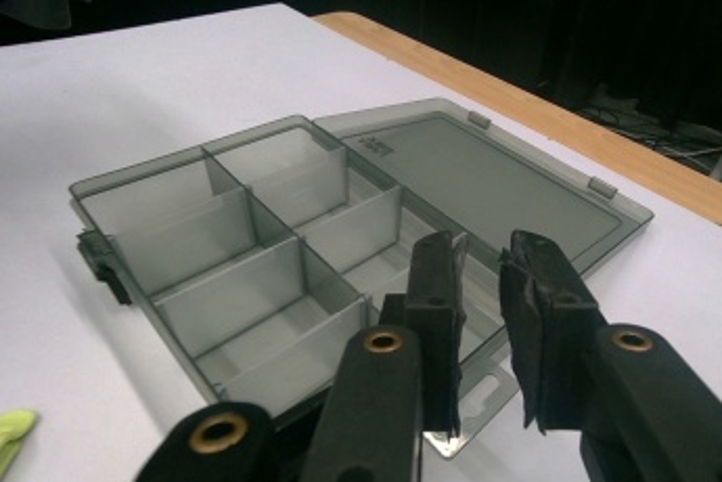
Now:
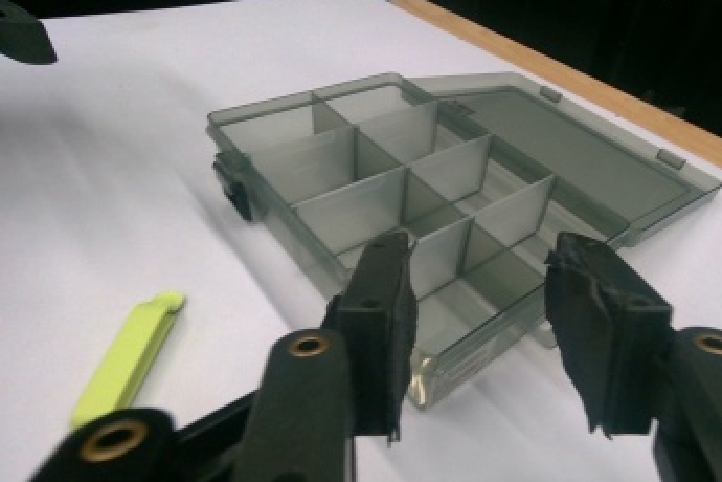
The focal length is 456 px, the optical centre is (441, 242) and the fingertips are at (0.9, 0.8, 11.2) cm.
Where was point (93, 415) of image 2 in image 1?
out of view
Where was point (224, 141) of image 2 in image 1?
[87, 218]
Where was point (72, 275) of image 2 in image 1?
out of view
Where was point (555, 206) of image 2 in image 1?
[472, 263]
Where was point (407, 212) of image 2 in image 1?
[309, 282]
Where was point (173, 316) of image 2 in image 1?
[17, 444]
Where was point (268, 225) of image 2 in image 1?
[147, 309]
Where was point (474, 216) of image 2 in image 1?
[371, 294]
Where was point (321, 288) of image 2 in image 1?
[199, 389]
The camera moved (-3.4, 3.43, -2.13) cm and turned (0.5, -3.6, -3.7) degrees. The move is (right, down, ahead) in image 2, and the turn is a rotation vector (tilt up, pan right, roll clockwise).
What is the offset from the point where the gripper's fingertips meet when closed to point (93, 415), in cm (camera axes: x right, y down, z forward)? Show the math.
Same point in image 1: out of view, so can't triangulate
Estimated depth ≈ 15.8 cm
Right of the camera ≈ -12.2 cm
Down from the camera ≈ 6.1 cm
From the fingertips = (right, down, depth) - fingertips = (-12.2, 6.1, 15.8) - (0.9, 0.8, 11.2) = (-13.1, 5.3, 4.6) cm
Is that point where the fingertips would close? no
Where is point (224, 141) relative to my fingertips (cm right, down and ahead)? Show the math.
Same point in image 1: (87, 218)
Lens distortion: small
With the camera's turn undone = (87, 218) rotated by (-0.5, 3.6, 3.7) degrees = (133, 202)
Parallax in x = 133 - 224 = -91 px
Pixels from centre = 133 - 441 = -308 px
Depth = (focal length · move right - pixels from centre · move ahead) / parallax = (456 · (-3.4) - (-308) · (-2.13)) / (-91) = (-1550.4 - 656.04) / (-91) = -2206.44 / (-91) = 24.2 cm
Right of the camera = (x - centre x) · depth / focal length = (224 - 441) · 24.2 / 456 = -11.5 cm
Down from the camera = (y - centre y) · depth / focal length = (141 - 242) · 24.2 / 456 = -5.4 cm
From the fingertips = (right, down, depth) - fingertips = (-11.5, -5.4, 24.2) - (0.9, 0.8, 11.2) = (-12.4, -6.2, 13.0) cm
Is that point where the fingertips would close? no
